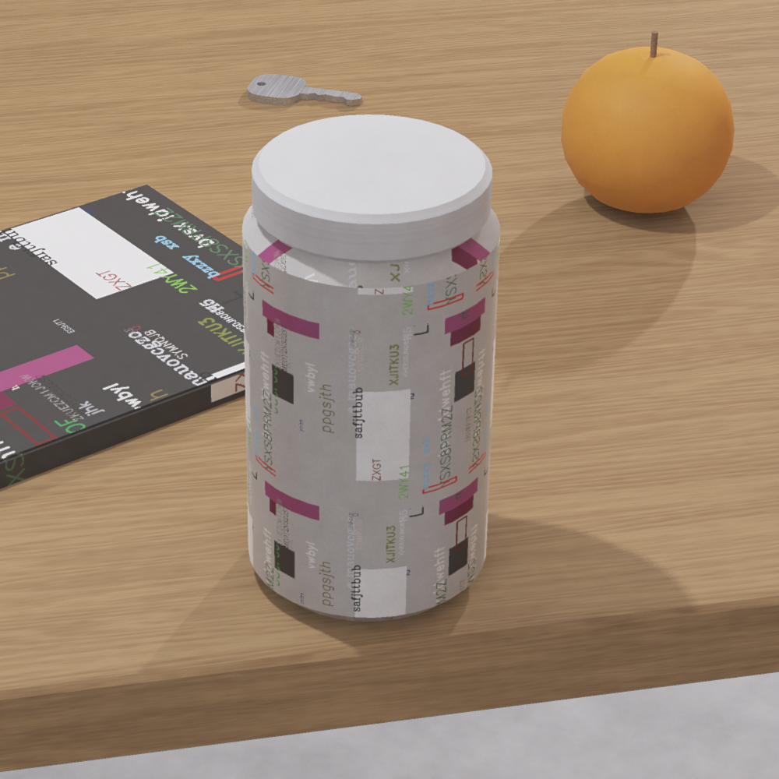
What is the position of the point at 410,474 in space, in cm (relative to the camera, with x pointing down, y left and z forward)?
(2.4, -0.6, 67.4)

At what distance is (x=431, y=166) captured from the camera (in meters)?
0.66

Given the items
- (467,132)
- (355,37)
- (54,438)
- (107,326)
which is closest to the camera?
(54,438)

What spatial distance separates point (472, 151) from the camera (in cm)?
66.8

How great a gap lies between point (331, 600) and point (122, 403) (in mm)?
132

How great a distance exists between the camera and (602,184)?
0.91 metres

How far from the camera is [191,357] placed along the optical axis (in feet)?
2.68

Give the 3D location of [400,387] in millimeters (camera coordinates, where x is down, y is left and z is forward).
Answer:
(-1, -3, 658)

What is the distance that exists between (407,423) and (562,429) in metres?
0.14

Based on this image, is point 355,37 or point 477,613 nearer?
point 477,613

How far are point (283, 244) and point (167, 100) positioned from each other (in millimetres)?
387

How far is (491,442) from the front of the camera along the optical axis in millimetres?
792

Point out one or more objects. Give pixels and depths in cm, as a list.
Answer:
- jar (369, 364): 65.2 cm

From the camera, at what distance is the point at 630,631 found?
712 mm

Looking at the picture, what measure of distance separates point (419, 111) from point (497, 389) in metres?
0.23

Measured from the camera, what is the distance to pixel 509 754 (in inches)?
78.28

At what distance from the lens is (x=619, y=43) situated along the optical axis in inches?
42.66

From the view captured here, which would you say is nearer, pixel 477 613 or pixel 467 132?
pixel 477 613
